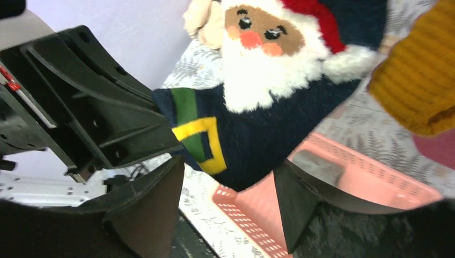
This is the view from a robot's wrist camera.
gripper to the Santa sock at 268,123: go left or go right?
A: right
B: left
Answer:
A
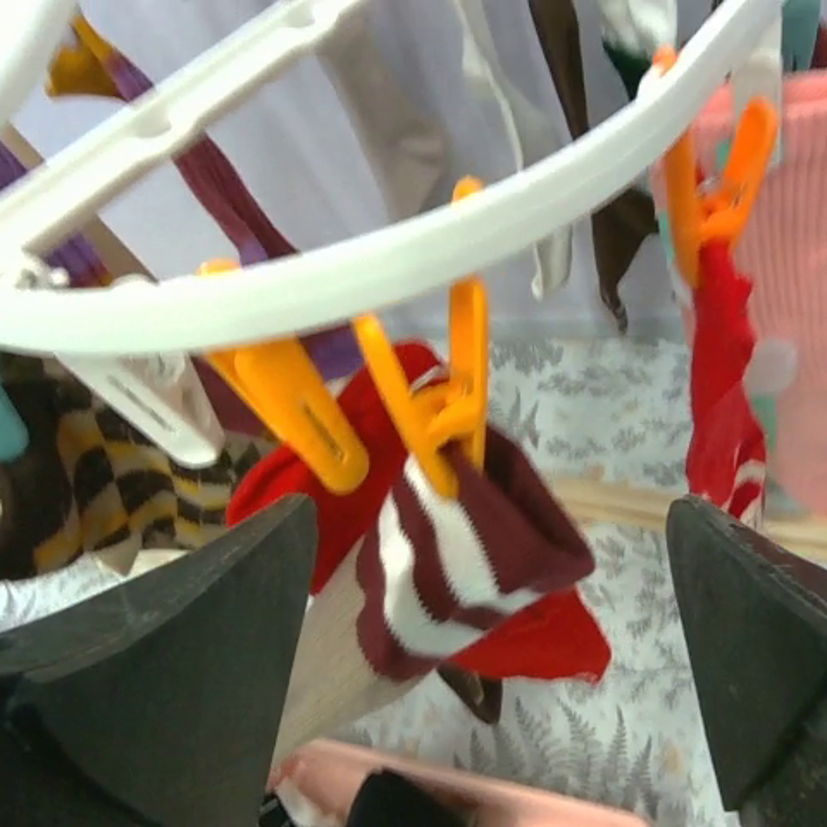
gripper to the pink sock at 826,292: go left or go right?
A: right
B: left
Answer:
A
